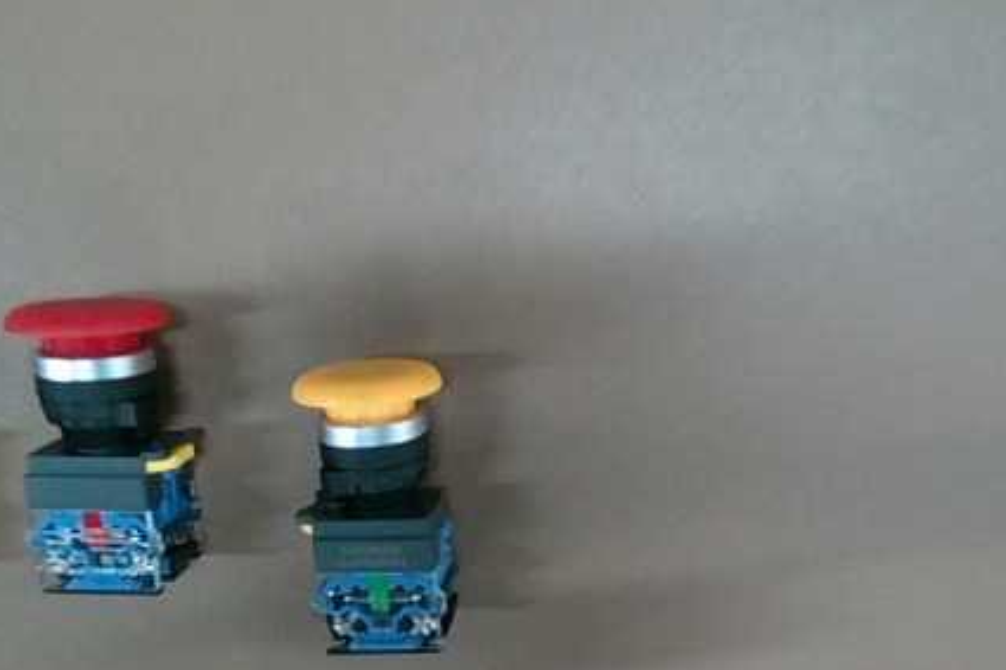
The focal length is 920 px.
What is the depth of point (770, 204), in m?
0.253
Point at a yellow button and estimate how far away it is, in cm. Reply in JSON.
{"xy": [379, 389], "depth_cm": 23.8}
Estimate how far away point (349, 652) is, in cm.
25.7
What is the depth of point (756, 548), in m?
0.279
